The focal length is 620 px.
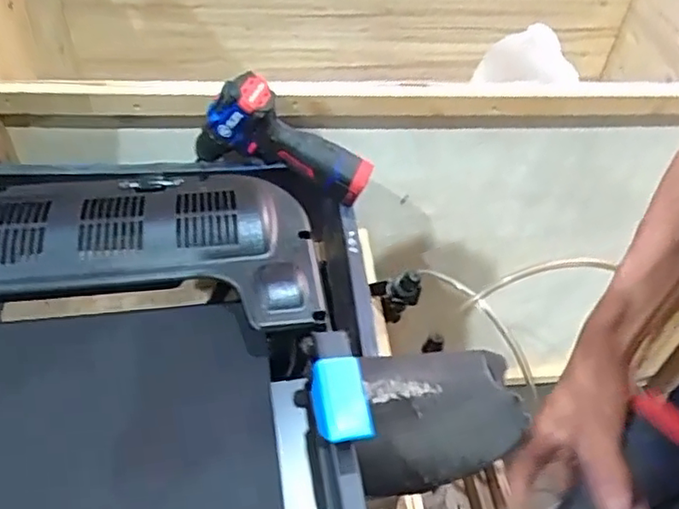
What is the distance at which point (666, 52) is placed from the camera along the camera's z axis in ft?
4.41

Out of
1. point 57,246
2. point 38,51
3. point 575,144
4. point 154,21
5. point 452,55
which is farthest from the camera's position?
point 452,55

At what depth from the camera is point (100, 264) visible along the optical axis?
0.45 m

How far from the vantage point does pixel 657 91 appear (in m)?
0.84

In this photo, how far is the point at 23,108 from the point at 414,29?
0.95 metres

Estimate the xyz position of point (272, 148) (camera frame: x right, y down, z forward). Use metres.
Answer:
(-0.080, -0.127, 0.743)

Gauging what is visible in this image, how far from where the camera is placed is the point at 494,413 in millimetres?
468

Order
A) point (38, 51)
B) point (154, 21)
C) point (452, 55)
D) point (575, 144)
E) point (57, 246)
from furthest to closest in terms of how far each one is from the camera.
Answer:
point (452, 55) > point (154, 21) > point (38, 51) > point (575, 144) > point (57, 246)

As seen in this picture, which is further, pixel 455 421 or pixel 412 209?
pixel 412 209

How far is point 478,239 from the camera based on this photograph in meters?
1.04

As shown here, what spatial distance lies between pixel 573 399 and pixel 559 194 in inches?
22.88

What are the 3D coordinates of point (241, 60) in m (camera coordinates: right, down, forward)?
(-0.230, -0.455, 1.456)

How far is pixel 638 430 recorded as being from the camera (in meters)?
0.51

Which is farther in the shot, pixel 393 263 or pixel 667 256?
pixel 393 263

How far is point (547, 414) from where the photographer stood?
0.51 m

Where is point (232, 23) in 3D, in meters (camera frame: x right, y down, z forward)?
(-0.230, -0.498, 1.341)

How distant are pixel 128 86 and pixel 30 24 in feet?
1.44

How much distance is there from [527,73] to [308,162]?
0.72m

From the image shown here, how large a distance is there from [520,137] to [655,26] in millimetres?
672

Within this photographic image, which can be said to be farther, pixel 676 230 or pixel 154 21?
pixel 154 21

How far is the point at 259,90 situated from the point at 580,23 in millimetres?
1079

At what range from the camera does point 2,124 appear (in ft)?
2.51

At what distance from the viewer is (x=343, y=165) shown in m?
0.72
